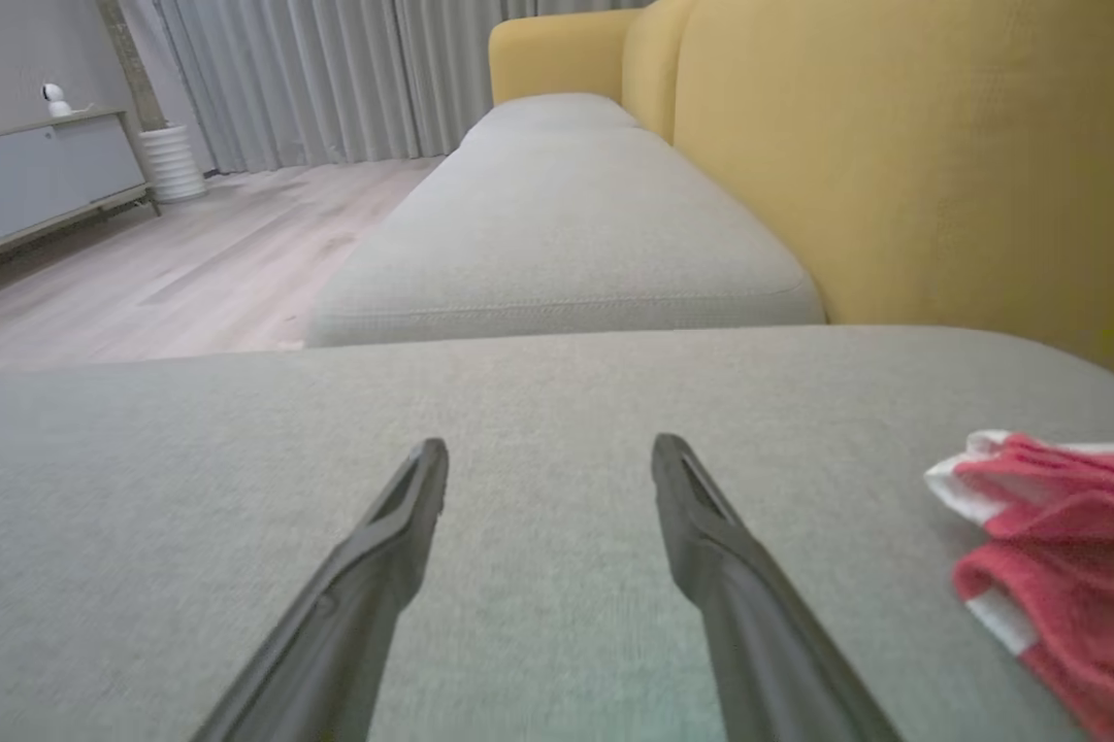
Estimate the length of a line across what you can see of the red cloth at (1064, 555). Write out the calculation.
Actual size ≈ 7.8 cm
Opposite edges: (1064, 447), (1064, 702)
Apparent size = 702 - 447 = 255 px
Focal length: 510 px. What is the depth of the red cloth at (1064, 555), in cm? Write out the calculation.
Depth = focal length · actual size / apparent size = 510 · 7.8 / 255 = 15.6 cm
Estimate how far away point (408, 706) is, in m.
0.149
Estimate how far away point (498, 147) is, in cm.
109.3
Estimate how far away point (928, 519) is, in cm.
19.7
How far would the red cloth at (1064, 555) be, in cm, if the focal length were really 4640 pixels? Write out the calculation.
Depth = focal length · actual size / apparent size = 4640 · 7.8 / 255 = 141.9 cm
